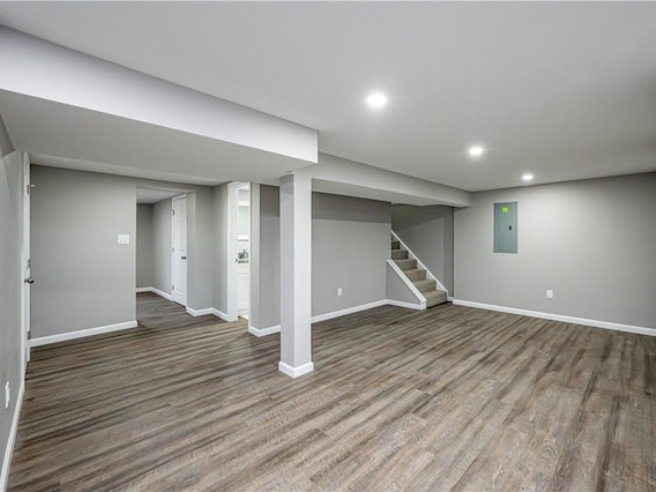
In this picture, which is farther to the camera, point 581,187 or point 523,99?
point 581,187

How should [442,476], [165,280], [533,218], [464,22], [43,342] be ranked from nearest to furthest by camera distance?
[464,22] → [442,476] → [43,342] → [533,218] → [165,280]

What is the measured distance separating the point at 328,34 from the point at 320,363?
9.90 feet

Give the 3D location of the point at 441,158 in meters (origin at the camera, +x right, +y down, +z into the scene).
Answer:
(1.32, -1.01, 3.70)

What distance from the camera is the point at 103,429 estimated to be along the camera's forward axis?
2.39m

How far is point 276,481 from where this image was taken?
1.84 meters

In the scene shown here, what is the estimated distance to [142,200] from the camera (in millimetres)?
7574

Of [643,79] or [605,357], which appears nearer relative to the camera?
[643,79]

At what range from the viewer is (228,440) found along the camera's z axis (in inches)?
87.1

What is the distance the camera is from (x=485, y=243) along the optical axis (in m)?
6.01

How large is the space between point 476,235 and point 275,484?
5.57 metres

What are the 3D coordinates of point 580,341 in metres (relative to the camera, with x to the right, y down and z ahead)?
(3.32, 1.25, 4.11)

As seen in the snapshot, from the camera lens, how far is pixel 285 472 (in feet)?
6.22

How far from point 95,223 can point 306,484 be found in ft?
14.9

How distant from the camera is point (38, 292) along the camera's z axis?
13.9ft

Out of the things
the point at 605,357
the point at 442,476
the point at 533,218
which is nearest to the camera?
the point at 442,476

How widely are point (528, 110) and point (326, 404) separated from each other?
108 inches

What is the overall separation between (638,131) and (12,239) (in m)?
4.94

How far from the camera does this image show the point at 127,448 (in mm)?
2159

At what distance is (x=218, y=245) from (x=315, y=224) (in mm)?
1721

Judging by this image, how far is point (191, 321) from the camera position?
17.5 ft

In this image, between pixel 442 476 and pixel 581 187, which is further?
pixel 581 187

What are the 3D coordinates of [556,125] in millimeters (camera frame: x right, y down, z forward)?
(1886, -996, 2589)
